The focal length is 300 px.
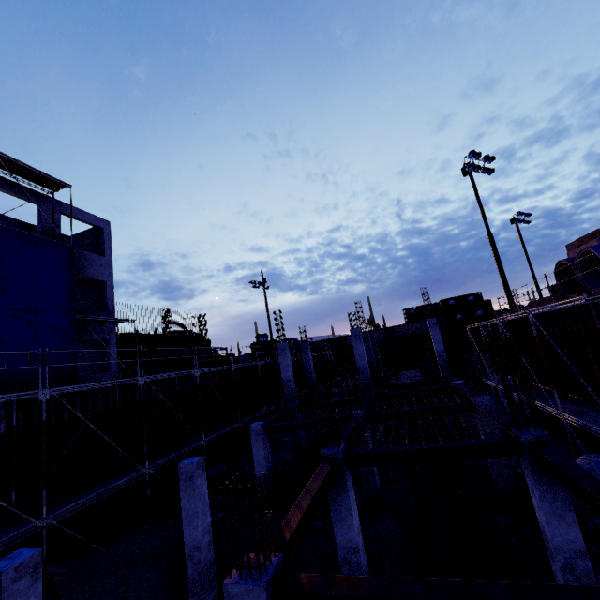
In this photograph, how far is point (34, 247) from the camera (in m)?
15.3

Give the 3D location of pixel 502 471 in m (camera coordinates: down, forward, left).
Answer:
(6.42, 11.26, -7.58)

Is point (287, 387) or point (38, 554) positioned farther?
point (287, 387)

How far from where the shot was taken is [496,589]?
3270 millimetres

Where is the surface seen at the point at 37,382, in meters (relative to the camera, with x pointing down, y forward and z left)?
(3.90, 14.11, 12.32)

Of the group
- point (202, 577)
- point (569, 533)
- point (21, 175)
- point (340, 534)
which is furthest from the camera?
point (21, 175)

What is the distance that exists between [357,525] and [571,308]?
1159 cm

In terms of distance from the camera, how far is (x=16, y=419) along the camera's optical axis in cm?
1052

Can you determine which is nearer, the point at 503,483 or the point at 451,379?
the point at 503,483

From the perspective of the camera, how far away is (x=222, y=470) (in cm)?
1852

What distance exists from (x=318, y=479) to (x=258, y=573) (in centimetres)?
330

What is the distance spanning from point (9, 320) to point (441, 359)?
24.7 meters

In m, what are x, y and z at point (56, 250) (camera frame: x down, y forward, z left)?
(-2.68, 16.33, 13.24)

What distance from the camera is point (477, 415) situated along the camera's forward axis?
11.8 metres

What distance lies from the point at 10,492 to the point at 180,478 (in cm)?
573

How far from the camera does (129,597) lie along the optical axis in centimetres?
955

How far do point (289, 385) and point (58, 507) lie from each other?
39.5ft

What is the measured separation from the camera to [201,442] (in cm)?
1683

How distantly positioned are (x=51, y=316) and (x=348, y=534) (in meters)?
16.7

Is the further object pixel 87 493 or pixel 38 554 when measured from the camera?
pixel 87 493

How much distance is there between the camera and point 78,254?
1931 cm

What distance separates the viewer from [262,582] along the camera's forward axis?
12.4 ft

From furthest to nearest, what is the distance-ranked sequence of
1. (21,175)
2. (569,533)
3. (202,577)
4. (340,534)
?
(21,175)
(202,577)
(340,534)
(569,533)
